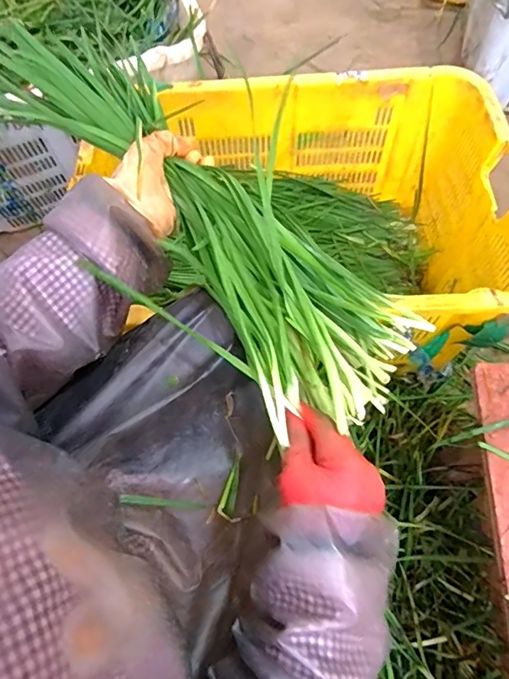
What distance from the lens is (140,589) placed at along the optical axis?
0.969 feet

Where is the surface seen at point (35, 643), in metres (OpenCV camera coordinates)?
(-0.103, 0.143, 0.214)

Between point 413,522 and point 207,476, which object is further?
point 413,522

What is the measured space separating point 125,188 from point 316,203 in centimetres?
67.4

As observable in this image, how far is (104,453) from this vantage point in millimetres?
428

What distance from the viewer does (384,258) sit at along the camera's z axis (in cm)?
104.3

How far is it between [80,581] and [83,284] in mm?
238

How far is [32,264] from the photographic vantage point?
15.14 inches

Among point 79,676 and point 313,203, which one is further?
point 313,203

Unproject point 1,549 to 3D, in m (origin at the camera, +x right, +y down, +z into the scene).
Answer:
(-0.127, 0.105, 0.230)

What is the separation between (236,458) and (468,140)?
716 millimetres

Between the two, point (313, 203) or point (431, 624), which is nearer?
point (431, 624)

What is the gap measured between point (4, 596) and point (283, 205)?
868 mm

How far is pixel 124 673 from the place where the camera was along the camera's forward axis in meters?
0.26

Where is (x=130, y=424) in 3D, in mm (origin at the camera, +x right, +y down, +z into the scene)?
(-115, 79, 430)

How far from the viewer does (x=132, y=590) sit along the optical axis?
290 millimetres

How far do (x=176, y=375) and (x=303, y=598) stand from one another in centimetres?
22.3

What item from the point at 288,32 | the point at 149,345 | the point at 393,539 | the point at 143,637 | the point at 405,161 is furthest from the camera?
the point at 288,32

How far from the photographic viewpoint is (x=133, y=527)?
41.6 cm

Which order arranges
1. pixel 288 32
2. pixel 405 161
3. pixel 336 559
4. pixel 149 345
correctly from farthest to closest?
pixel 288 32 > pixel 405 161 > pixel 149 345 > pixel 336 559

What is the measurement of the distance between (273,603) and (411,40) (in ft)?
5.21

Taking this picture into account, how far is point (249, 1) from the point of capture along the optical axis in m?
1.45

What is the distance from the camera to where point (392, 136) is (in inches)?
37.13
